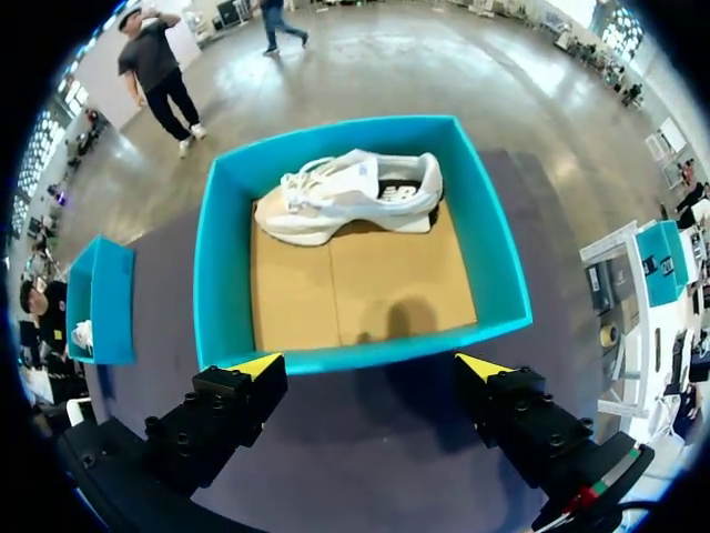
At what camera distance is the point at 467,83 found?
1.67 meters

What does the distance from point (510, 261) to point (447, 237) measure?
0.499 ft

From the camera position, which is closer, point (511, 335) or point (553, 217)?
point (511, 335)

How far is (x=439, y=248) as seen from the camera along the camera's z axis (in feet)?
1.20

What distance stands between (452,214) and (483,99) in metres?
2.22

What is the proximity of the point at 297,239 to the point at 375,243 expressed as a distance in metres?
0.12

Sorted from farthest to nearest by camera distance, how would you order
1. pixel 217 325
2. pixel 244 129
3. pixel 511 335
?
pixel 244 129, pixel 511 335, pixel 217 325

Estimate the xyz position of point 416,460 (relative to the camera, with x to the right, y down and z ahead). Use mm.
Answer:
(74, 304, 285)

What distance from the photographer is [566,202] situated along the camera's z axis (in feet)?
4.31

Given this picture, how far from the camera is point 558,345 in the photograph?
0.32 meters

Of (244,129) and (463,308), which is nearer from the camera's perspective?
(463,308)

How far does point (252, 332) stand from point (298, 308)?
8.9cm

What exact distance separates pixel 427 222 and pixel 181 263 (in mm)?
493

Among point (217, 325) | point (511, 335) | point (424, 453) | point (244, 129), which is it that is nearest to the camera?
point (217, 325)

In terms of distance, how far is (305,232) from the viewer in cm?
33.5

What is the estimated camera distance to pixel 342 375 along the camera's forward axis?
12.78 inches

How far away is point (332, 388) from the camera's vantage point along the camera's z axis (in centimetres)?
32.0

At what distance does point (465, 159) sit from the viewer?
0.28 meters

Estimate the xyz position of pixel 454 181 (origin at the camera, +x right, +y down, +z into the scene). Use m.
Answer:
(0.132, -0.145, 0.333)

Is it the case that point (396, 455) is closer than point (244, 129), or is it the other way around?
point (396, 455)

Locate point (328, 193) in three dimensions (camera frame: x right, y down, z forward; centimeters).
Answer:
(-5.3, -10.0, 27.9)

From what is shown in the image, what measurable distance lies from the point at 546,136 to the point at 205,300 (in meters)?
2.70

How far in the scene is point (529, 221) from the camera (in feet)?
1.26
